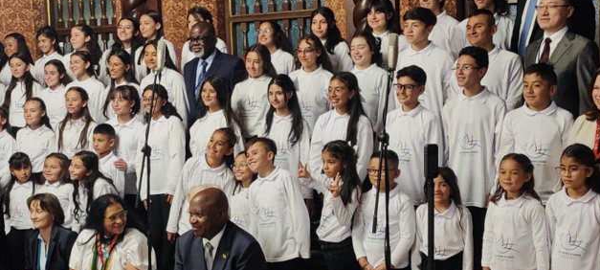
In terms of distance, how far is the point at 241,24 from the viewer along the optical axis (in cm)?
830

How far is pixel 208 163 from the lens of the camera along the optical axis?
16.9 feet

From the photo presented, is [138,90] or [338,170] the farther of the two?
[138,90]

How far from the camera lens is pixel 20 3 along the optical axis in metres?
9.32

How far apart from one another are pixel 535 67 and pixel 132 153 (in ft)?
8.91

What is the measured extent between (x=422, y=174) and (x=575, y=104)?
34.3 inches

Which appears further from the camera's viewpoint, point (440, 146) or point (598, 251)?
point (440, 146)

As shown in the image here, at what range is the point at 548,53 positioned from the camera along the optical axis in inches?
189

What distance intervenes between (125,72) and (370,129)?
2.15 m

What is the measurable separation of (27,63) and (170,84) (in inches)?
55.6

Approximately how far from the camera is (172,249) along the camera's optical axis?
5.66 m

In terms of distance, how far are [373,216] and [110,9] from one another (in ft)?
17.3

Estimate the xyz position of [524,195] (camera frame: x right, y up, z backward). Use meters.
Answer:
(1.04, -0.28, -4.21)

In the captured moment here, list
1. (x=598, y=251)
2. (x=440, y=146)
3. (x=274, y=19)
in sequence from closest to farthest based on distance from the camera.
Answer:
(x=598, y=251) < (x=440, y=146) < (x=274, y=19)

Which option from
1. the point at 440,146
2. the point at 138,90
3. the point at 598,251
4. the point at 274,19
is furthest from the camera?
the point at 274,19

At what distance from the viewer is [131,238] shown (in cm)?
505

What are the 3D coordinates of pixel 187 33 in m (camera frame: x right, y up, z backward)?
(-1.04, 0.93, -8.25)

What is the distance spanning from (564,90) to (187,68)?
8.66ft

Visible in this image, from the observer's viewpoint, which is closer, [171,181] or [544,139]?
[544,139]

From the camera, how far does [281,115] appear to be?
212 inches

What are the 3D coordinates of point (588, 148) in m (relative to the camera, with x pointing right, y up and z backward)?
(1.27, -0.06, -4.04)

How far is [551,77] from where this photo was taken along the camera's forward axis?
4433 mm

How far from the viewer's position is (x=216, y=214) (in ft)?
13.7
